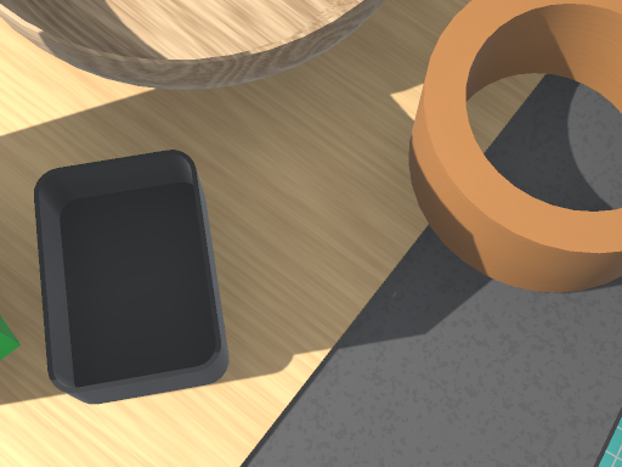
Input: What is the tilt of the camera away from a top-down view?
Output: ~19°
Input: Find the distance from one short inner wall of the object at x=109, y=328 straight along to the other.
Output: ~7.5 centimeters
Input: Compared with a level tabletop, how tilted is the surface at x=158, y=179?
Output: ~89°
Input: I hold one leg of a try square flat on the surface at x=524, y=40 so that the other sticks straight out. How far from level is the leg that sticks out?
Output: ~0°
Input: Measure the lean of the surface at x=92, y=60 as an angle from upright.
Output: ~2°
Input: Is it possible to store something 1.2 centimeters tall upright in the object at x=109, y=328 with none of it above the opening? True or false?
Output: true
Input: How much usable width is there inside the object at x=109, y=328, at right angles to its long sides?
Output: ~5.3 centimeters
